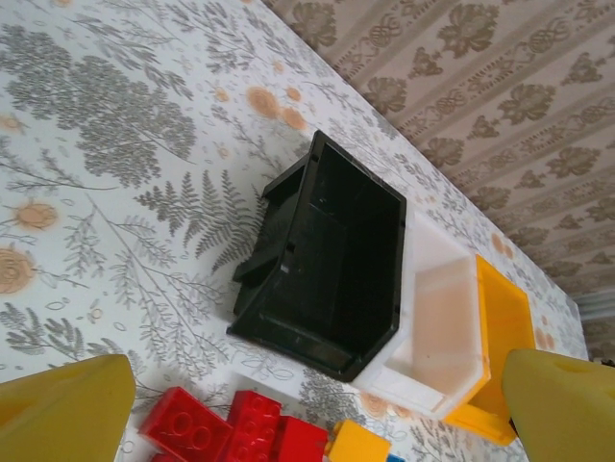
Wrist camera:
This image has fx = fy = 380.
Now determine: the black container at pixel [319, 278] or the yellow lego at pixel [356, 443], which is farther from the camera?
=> The black container.
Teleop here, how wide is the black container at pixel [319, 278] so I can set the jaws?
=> 13.3 cm.
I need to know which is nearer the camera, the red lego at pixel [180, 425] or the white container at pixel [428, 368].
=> The red lego.
